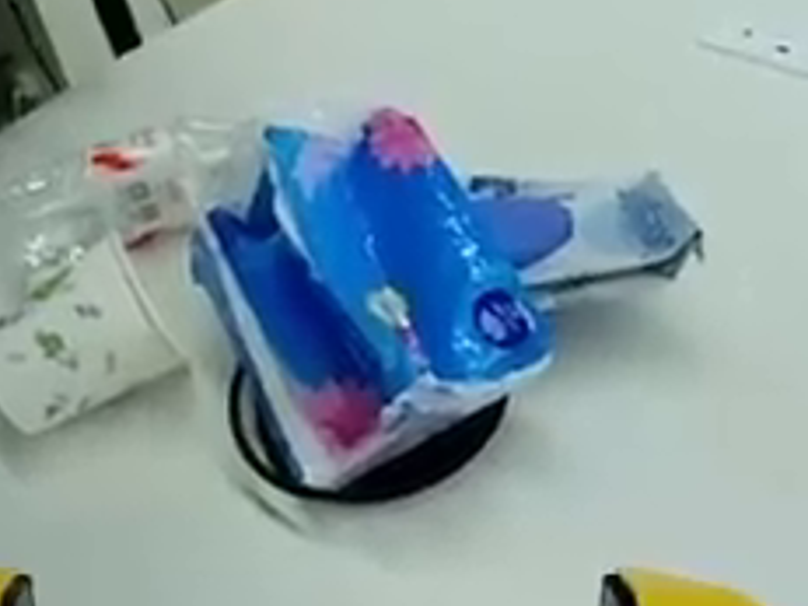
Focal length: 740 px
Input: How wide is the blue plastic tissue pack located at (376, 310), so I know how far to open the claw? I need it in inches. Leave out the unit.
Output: 4.2
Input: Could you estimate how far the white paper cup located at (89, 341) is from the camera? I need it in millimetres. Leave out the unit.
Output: 296
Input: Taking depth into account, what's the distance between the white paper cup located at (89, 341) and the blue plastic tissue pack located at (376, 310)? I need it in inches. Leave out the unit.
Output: 4.7
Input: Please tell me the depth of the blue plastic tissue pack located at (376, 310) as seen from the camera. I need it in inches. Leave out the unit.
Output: 10.5
